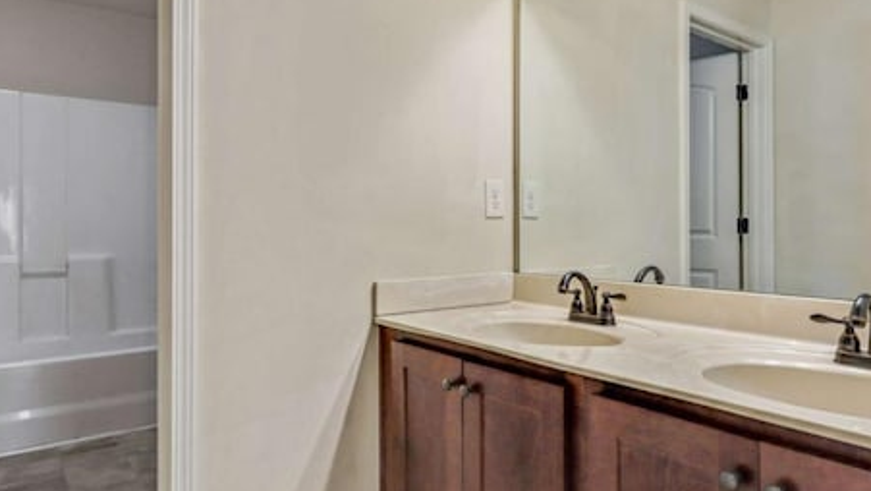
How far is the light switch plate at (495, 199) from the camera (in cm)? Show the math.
Edge pixels: (493, 179), (494, 219)
Actual size ≈ 13.1 cm
Size in pixels = √((494 − 493)² + (219 − 179)²) = 40 px
Focal length ≈ 570 px
Distance from the camera = focal length × actual size ÷ size in pixels = 570 × 13.1 ÷ 40 = 186.7 cm
